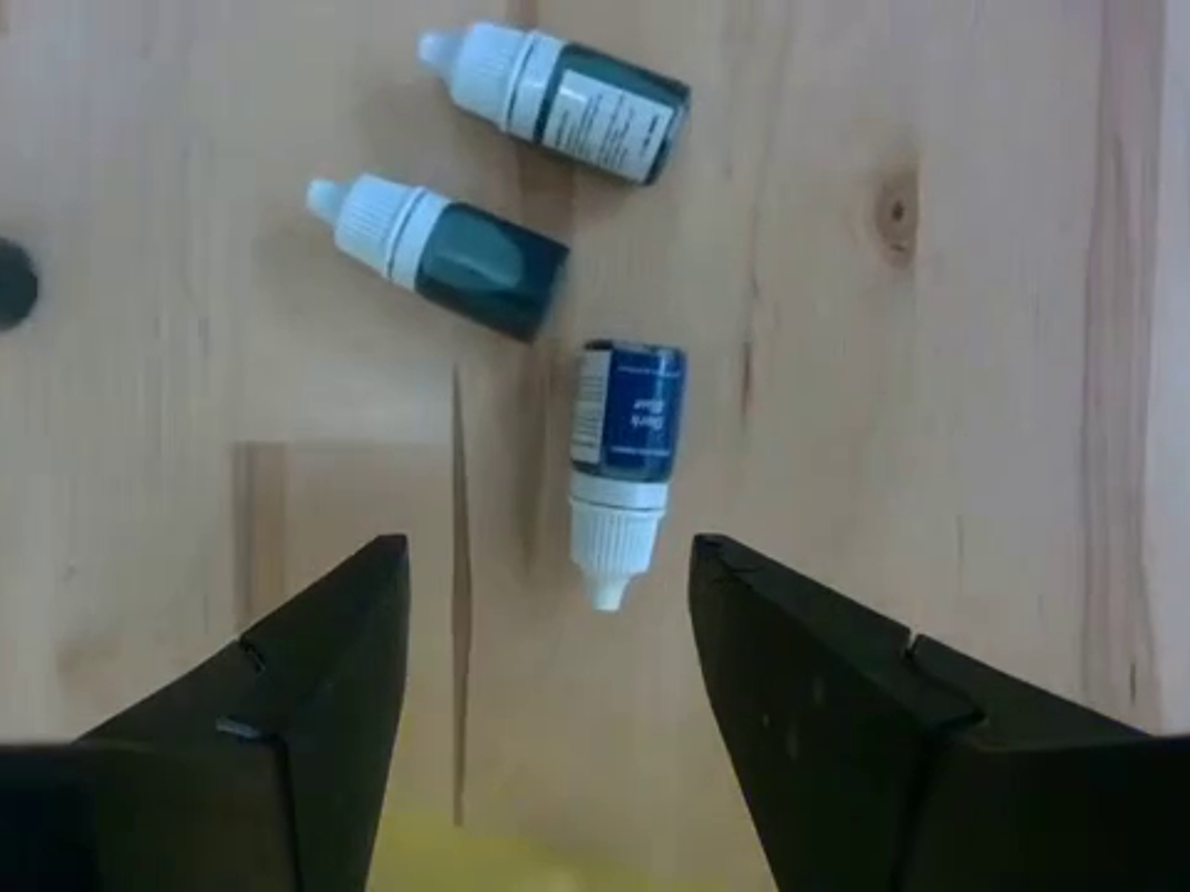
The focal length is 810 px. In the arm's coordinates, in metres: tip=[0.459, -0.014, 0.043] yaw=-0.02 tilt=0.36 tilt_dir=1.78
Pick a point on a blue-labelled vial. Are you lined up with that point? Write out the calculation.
Blue-labelled vial: at (623, 459)
Spot straight below the gripper: (565, 542)
Gap right in the image ≈ 0.010 m
Gap up in the image ≈ 0.015 m
Image right, in the arm's axes = (cos(yaw), sin(yaw)) = (cos(-0.02), sin(-0.02)) = (1.000, -0.020)
Image up, in the arm's axes = (-sin(yaw), cos(yaw)) = (0.020, 1.000)
Move = gap right × image right + gap up × image up = 0.010 × (1.000, -0.020) + 0.015 × (0.020, 1.000) = (0.010, 0.015) m
Goal = tip + move = (0.459, -0.014) + (0.010, 0.015) = (0.469, 0.001) m
Distance to move = √(0.010² + 0.015²) = 0.018 m
Lined up (within 0.02 m)? 0.018 < 0.02, so yes
